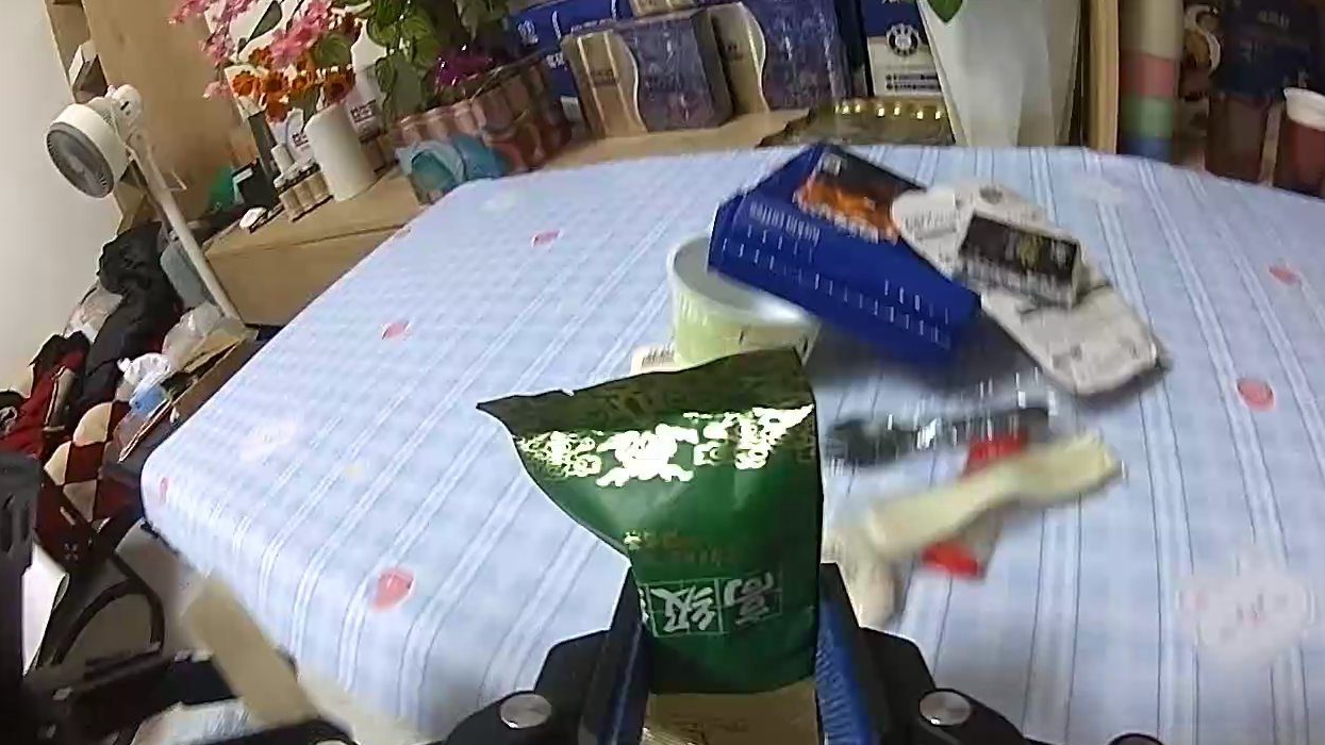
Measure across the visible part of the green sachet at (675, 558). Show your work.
Physical size ≈ 6.3 cm
Opposite edges: (641, 375), (700, 692)
Size in pixels = √((700 - 641)² + (692 - 375)²) = 322 px
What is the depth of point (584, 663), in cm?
8.8
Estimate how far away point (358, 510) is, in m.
0.336
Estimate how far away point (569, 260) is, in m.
0.518
